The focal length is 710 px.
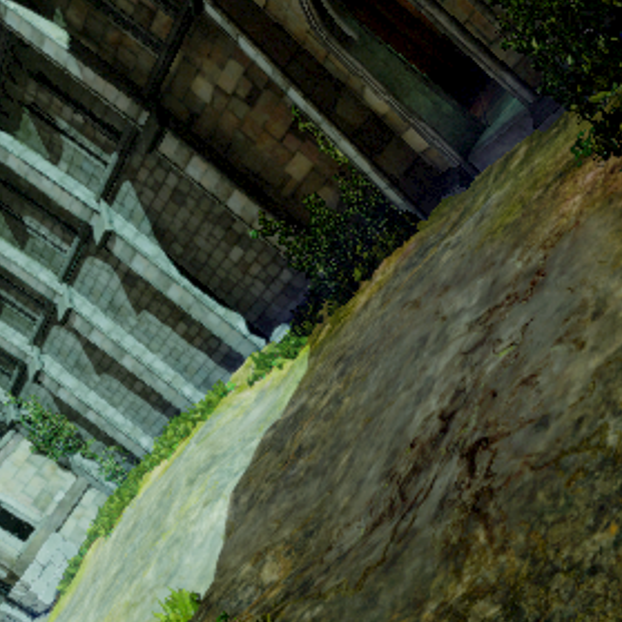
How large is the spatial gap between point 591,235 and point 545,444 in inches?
86.2

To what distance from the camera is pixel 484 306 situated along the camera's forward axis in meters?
6.97

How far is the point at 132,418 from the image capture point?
76.6 ft

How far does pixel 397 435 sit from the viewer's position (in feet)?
22.2

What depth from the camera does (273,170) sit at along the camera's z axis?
15.6 metres

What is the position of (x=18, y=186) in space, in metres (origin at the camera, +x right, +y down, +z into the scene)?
(-7.71, -3.28, 18.89)

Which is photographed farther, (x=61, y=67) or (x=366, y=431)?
(x=61, y=67)

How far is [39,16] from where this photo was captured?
50.3 ft

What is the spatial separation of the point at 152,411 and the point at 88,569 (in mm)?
5098

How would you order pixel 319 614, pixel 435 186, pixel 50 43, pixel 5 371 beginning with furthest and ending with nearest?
pixel 5 371, pixel 50 43, pixel 435 186, pixel 319 614

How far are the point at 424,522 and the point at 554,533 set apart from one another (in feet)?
4.66

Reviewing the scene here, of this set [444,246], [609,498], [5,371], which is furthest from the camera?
[5,371]

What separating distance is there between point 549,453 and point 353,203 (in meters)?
10.9

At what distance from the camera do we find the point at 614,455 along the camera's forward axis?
3.82 meters

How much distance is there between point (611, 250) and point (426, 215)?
7051 mm

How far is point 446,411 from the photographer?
20.1ft

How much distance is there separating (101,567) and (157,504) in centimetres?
550

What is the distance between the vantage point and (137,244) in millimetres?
17985

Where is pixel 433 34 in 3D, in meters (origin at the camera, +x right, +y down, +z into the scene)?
(2.76, -6.22, 16.22)

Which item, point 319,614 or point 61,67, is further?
point 61,67

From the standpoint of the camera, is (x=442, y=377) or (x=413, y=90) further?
(x=413, y=90)

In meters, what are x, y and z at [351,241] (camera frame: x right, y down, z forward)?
(0.85, -1.46, 15.24)

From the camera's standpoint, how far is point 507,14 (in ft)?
27.8
